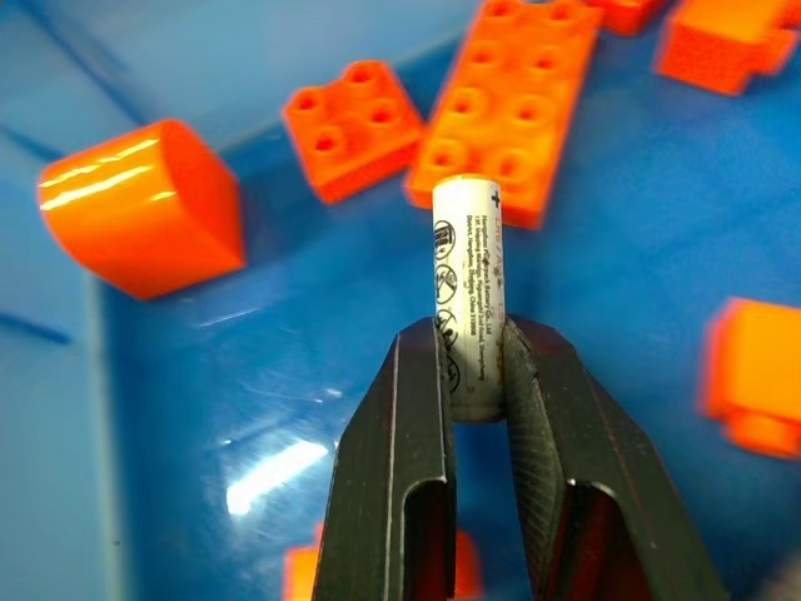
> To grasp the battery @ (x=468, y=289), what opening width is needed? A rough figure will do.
13 millimeters
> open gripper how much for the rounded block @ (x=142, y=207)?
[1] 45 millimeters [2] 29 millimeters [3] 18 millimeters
1
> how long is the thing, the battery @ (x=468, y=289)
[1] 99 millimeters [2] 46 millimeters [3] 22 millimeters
2
